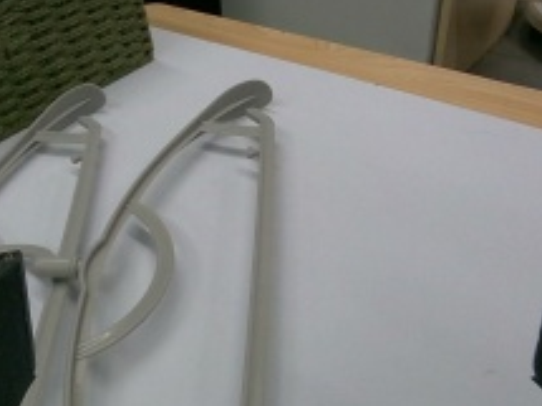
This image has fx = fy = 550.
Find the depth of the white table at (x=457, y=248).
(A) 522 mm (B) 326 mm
B
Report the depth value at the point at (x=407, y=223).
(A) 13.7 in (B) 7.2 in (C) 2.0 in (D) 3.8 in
A
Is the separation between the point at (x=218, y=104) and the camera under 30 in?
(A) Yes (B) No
A
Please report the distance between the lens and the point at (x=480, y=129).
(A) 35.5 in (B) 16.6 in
B
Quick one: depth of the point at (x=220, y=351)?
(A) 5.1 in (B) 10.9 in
B
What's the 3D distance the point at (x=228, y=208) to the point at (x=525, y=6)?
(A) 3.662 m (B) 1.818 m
B
